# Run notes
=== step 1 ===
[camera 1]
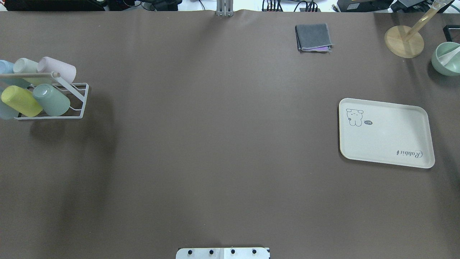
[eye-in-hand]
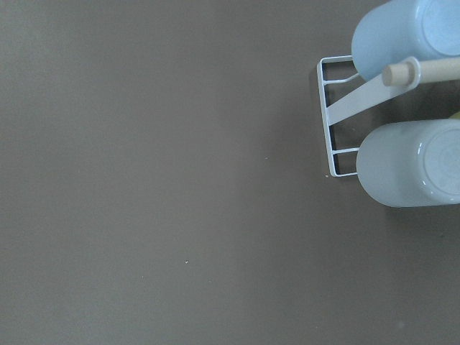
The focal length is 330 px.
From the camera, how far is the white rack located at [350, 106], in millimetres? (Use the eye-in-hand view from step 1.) 302 mm
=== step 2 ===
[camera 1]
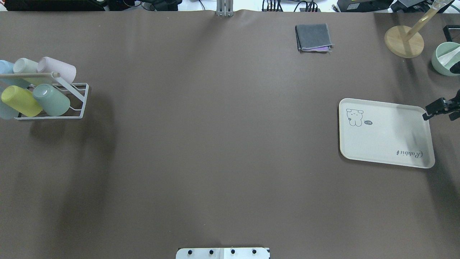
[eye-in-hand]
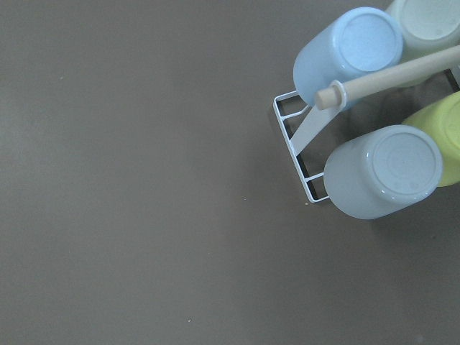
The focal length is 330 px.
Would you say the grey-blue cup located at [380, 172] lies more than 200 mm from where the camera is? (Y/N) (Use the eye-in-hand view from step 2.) Y
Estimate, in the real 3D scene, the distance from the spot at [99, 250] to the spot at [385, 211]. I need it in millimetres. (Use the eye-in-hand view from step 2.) 301 mm
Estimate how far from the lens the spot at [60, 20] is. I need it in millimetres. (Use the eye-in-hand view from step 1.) 371 mm
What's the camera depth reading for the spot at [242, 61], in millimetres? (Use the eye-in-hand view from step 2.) 416 mm
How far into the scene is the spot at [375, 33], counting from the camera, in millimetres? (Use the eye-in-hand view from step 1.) 257 mm
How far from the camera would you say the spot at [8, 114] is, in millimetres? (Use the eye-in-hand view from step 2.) 406 mm
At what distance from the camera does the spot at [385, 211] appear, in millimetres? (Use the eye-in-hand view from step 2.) 258 mm
